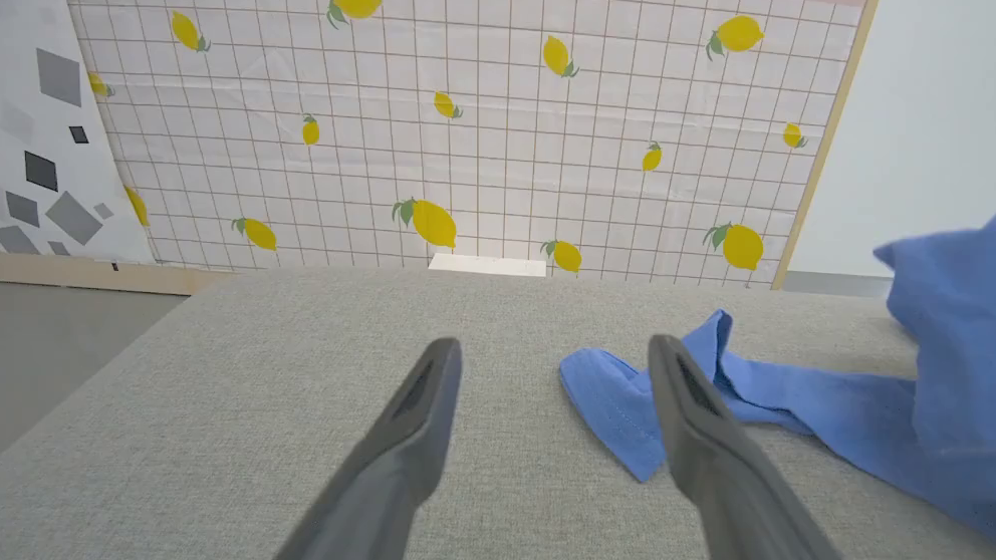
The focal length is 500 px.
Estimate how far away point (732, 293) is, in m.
0.449
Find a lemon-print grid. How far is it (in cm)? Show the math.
Location: (524, 166)
Edges: (103, 112), (819, 135)
Apparent size = √((819 - 103)² + (135 - 112)²) = 716 px
True size ≈ 126.1 cm
Depth = focal length × true size / apparent size = 500 × 126.1 / 716 = 88.1 cm
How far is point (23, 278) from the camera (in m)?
1.040
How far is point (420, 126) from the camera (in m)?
0.865
